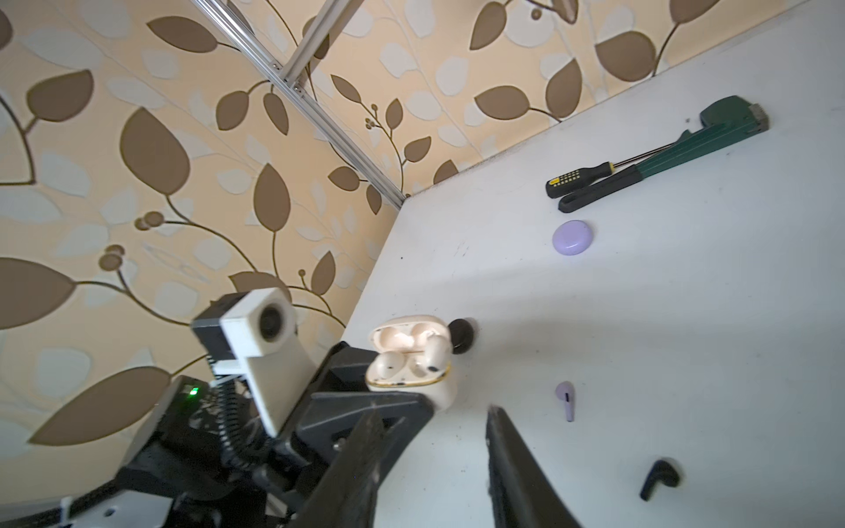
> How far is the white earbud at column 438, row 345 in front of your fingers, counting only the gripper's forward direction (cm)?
~6.8 cm.
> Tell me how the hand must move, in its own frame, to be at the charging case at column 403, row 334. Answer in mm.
17 mm to the left, 39 mm down and 86 mm forward.
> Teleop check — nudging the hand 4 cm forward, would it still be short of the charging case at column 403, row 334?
Yes.
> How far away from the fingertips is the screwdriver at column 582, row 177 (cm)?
~43.6 cm.
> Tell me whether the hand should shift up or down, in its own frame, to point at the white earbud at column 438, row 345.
Down.
